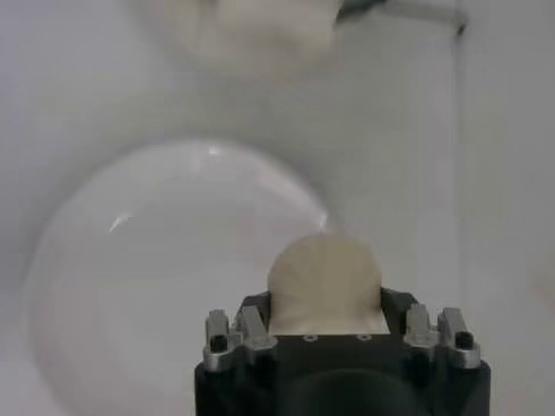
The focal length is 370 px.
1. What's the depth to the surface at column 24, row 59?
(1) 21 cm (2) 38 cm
(2)
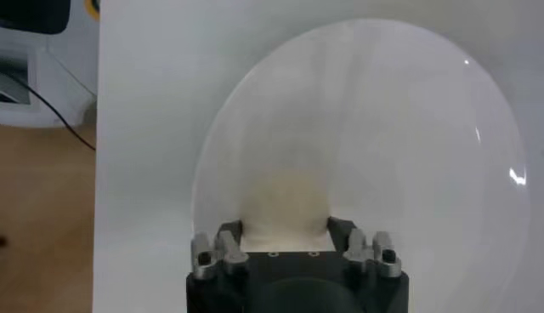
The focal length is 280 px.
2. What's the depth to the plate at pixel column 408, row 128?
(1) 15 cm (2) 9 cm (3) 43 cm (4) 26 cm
(4)
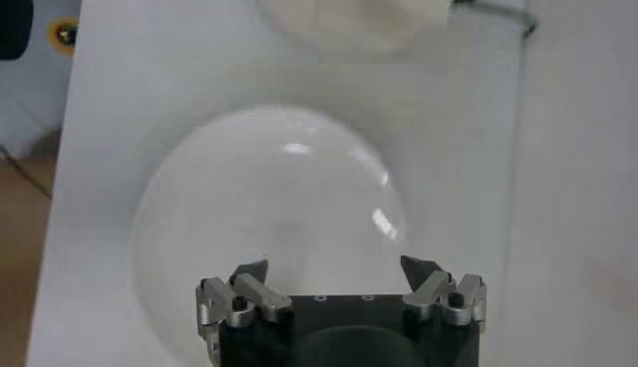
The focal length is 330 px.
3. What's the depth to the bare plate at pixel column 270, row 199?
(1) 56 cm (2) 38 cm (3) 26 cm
(2)
